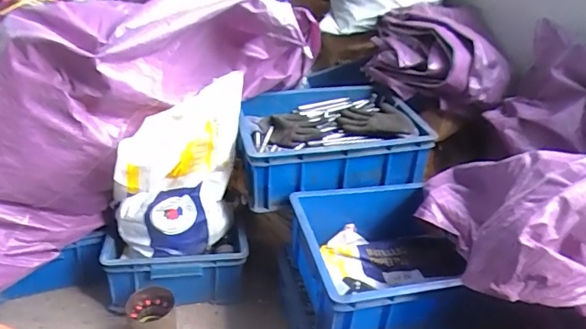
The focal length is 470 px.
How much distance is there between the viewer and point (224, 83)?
0.894 meters

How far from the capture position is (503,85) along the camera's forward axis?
1135 millimetres

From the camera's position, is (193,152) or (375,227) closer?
(193,152)

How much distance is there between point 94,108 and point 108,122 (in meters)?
0.037

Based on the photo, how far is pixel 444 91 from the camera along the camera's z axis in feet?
3.553

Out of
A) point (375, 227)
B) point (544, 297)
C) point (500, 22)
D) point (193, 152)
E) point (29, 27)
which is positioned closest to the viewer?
point (544, 297)

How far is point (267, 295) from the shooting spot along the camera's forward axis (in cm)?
103.1

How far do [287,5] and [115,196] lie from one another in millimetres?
503

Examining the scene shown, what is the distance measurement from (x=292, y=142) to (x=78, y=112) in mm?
443

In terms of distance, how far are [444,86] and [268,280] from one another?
581 millimetres

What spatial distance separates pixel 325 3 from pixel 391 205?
77.8 centimetres

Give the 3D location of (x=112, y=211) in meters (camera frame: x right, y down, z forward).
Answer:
(-0.380, 0.099, 0.993)

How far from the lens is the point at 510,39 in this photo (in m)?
1.355

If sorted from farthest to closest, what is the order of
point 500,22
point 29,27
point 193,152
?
point 500,22, point 193,152, point 29,27

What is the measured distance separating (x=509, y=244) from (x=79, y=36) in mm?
760

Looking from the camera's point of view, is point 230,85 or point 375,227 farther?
point 375,227

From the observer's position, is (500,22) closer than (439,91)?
No

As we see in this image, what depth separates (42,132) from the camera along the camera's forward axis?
2.638ft

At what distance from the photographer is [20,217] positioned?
2.912 feet

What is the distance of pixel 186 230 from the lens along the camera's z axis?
0.941 meters

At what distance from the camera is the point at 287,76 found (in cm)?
107.1

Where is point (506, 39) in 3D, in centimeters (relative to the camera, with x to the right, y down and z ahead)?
(60.6, -35.4, 134.0)

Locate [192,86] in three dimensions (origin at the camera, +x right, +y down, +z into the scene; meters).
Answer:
(-0.222, -0.172, 1.042)
